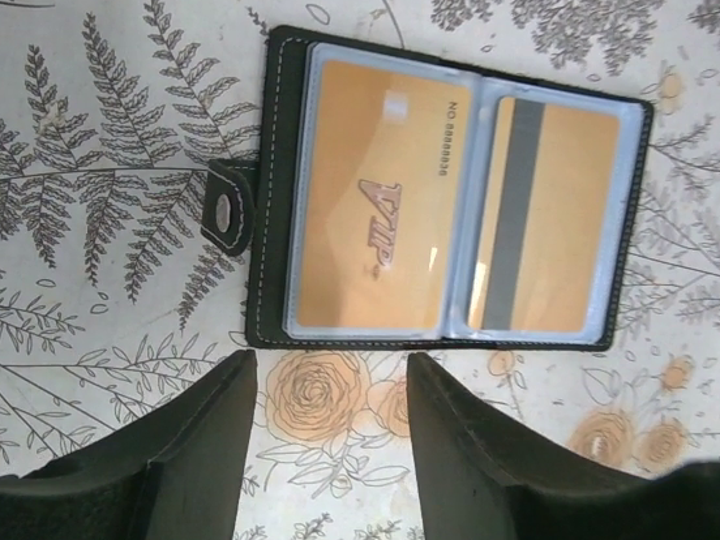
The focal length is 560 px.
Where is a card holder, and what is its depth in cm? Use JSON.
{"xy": [385, 269], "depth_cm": 19.4}
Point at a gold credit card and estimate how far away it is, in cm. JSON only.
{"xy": [389, 115], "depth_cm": 18.3}
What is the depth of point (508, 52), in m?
0.203
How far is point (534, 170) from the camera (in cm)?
20.6
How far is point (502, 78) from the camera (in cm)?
20.1
